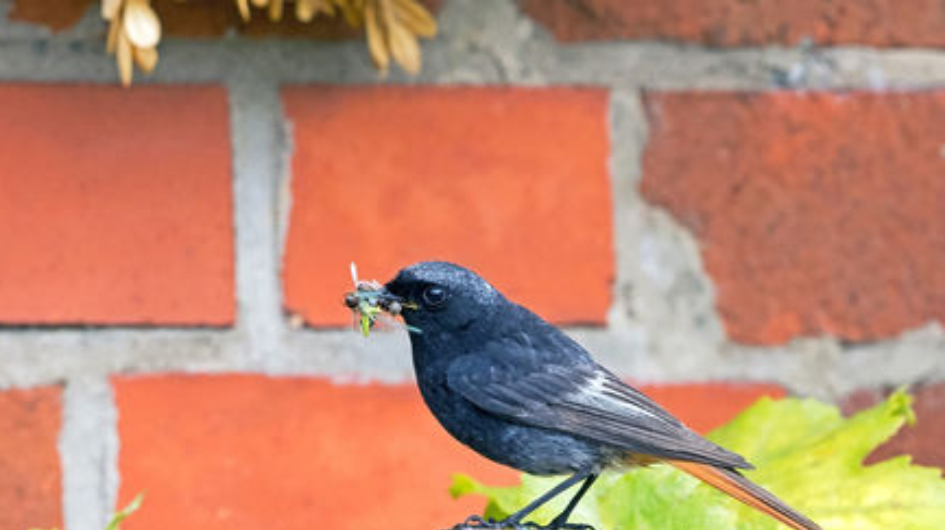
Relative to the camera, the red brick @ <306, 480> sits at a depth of 82.2 centimeters.
